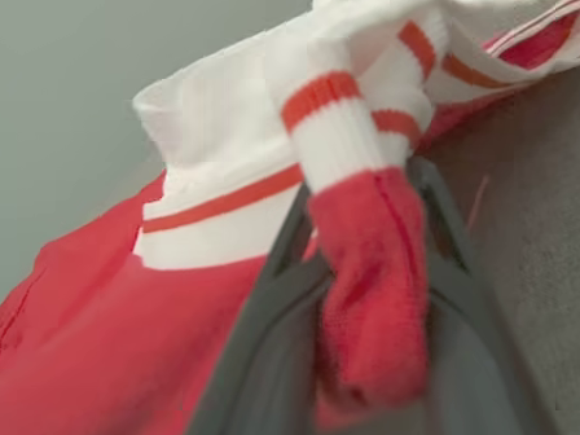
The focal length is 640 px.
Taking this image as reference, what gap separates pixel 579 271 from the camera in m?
0.149

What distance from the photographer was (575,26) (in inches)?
6.59

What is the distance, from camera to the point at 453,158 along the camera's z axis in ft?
0.646

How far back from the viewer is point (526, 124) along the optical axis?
18.0 cm

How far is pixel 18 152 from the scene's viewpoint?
2.422 ft
